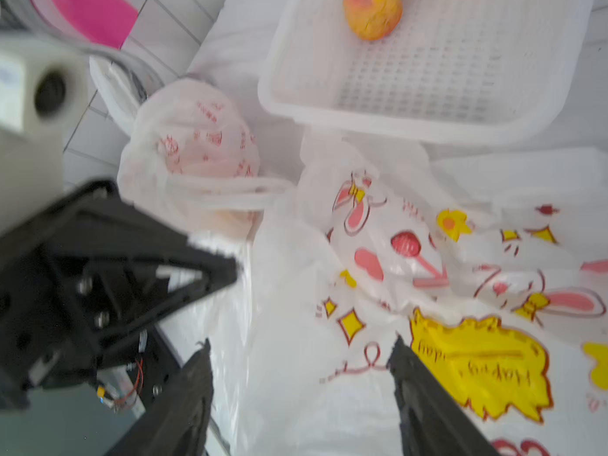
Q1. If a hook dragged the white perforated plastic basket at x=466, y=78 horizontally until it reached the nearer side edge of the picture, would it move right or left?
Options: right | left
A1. right

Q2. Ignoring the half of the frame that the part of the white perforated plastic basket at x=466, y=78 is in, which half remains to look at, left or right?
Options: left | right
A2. left

